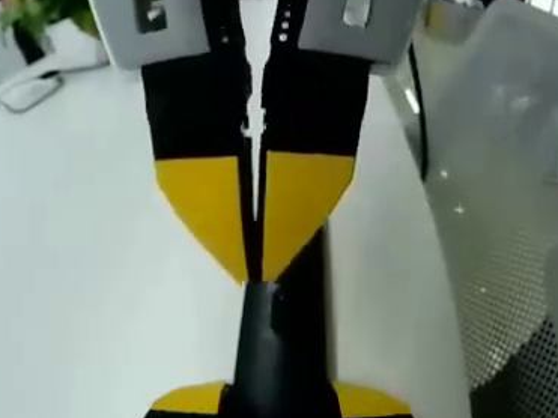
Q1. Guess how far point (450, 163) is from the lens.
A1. Depth: 23.6 centimetres.

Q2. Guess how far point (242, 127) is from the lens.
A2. Depth: 7.1 centimetres.

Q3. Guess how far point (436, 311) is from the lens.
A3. Depth: 14.4 centimetres.

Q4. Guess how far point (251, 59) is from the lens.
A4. Depth: 44.6 centimetres.

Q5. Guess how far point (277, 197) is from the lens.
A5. Depth: 7.8 centimetres.

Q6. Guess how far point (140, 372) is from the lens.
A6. Depth: 12.7 centimetres.

